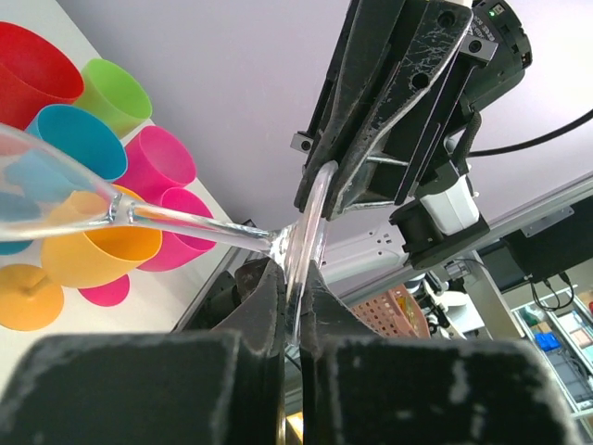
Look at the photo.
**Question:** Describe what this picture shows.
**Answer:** A wide-angle wrist-camera view shows dark gripper fingers holding a clear stemmed glass beside a group of brightly coloured cups on a white surface, with a black robot gripper and other equipment in the background.

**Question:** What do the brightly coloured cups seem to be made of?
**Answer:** Plastic

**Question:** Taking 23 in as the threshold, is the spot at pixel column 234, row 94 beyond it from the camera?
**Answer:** yes

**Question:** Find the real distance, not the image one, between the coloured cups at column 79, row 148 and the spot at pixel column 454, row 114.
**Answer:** about 14 in

